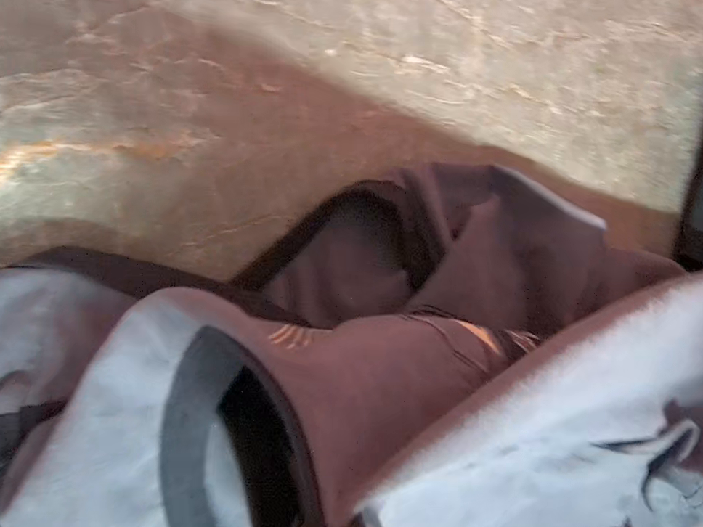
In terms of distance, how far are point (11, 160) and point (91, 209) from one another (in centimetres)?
3.6

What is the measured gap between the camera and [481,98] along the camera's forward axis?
0.32 m

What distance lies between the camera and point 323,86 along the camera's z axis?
268 millimetres

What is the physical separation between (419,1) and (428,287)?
164mm

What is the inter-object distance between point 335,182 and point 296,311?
71mm

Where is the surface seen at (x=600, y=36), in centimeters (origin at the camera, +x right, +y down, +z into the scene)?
(18.9, -16.2, 38.0)

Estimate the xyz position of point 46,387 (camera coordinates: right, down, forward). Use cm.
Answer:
(-12.0, 4.5, 18.6)

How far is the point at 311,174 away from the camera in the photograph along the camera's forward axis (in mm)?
265

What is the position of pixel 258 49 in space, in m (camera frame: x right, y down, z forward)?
(-0.049, -0.104, 0.250)

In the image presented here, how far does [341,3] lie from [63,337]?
8.45 inches

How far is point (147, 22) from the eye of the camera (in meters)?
0.22

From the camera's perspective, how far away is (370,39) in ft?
0.93

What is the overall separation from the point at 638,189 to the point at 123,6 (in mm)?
387

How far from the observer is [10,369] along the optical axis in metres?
0.18

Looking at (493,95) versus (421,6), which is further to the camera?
(493,95)

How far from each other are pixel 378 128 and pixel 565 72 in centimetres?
16.9

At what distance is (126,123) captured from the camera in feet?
0.72

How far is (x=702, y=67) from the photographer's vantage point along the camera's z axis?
44.6 cm

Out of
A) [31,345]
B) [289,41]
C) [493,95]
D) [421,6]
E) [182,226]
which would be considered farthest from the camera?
[493,95]

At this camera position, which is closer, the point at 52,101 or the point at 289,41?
the point at 52,101

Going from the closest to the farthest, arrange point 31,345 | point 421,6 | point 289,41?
point 31,345 → point 289,41 → point 421,6

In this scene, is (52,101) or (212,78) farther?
(212,78)

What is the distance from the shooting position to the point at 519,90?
340mm
